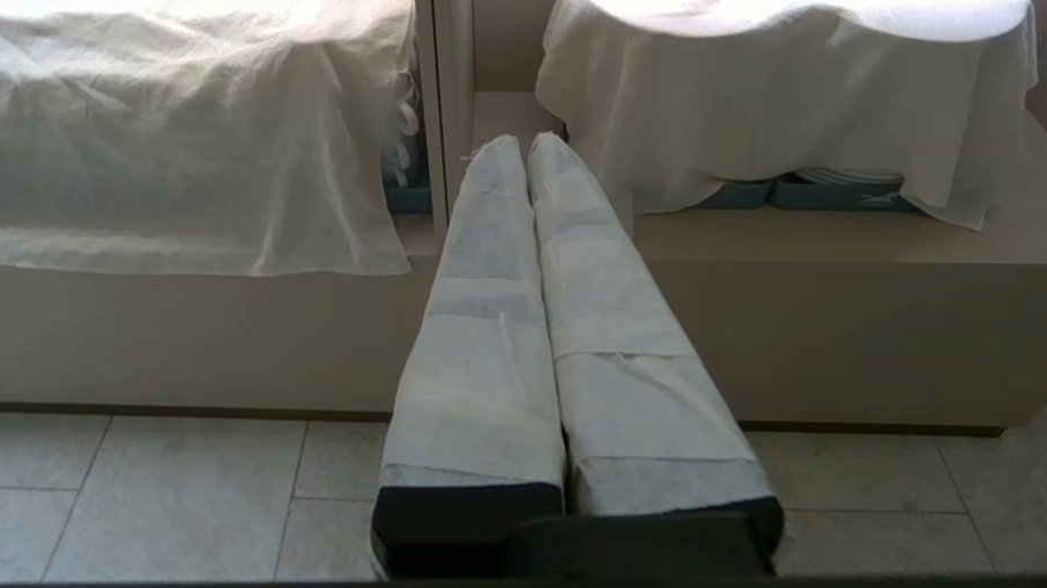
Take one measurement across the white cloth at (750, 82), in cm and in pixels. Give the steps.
Physical span ≈ 54.4 cm
Edge pixels: (539, 76), (1025, 92)
Apparent span = sqrt((1025 - 539)^2 + (92 - 76)^2) = 486 px
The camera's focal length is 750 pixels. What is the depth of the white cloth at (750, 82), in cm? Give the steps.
Depth = focal length * physical span / apparent span = 750 * 54.4 / 486 = 84.0 cm
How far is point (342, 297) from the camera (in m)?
0.97
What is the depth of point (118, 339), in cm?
105.4
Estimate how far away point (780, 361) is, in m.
1.02
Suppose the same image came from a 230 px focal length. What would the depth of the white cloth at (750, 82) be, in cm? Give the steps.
Depth = focal length * physical span / apparent span = 230 * 54.4 / 486 = 25.7 cm
